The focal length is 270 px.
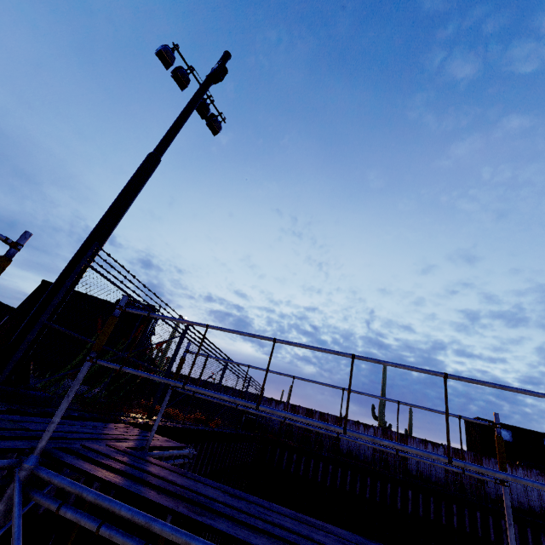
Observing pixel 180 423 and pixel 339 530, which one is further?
pixel 180 423

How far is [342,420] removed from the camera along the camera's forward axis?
18172mm

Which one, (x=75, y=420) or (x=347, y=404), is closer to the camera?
(x=347, y=404)

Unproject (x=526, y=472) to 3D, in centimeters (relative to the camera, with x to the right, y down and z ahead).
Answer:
(1432, 1125, 1535)

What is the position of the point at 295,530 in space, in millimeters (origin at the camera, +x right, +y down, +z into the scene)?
(186, 2046, 2164)

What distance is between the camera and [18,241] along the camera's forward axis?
6.13 feet

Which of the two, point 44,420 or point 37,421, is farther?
point 44,420

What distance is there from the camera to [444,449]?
54.0ft

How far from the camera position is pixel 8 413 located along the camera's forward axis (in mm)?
3488

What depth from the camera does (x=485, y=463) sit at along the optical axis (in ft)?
52.0

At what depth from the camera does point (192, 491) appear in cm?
236

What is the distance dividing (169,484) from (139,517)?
0.65 m

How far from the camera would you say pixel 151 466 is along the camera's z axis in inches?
108

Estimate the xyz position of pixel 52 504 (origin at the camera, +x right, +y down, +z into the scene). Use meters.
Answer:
(-1.51, 1.60, 1.87)

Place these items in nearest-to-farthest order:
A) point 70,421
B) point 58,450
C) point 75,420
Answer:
point 58,450, point 70,421, point 75,420

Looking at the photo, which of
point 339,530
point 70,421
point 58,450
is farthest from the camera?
point 70,421

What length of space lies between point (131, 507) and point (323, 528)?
1679 millimetres

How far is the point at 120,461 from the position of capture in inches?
102

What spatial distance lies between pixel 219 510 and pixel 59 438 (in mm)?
1961

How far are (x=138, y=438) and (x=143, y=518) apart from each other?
282 centimetres

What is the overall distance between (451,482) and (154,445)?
19.3 meters

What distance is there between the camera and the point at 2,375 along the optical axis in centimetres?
383

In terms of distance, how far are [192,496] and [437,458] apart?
1.89 metres
